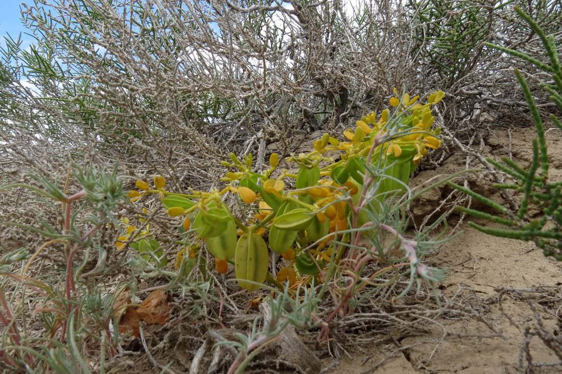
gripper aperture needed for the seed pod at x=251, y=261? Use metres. 0.018 m.
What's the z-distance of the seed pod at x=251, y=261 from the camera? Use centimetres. 27.2 cm.
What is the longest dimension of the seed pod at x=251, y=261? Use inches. 1.2 in.
